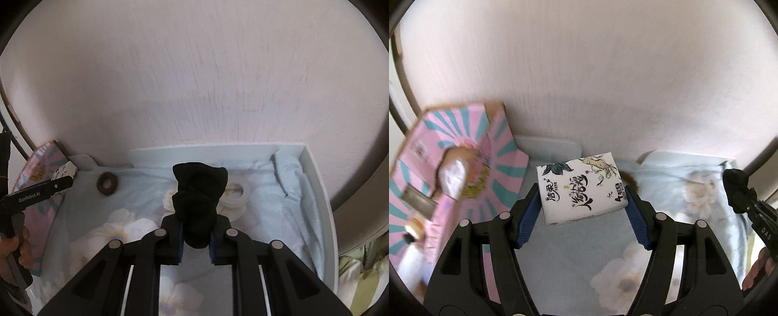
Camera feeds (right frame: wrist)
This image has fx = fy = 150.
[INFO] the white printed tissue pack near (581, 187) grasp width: 0.059 m.
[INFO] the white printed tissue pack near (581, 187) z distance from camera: 0.105 m.
